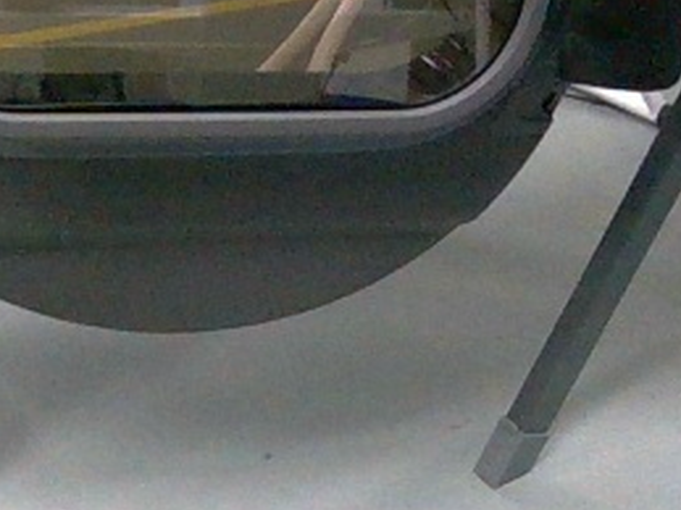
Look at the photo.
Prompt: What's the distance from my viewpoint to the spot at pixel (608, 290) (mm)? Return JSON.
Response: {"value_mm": 911}

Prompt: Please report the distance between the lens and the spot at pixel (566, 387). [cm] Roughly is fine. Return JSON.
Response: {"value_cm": 95}

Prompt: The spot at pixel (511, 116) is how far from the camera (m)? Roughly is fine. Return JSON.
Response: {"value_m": 0.73}

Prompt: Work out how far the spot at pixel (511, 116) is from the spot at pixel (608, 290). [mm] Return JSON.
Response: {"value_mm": 250}

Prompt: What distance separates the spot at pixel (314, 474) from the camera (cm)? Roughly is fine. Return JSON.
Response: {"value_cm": 93}

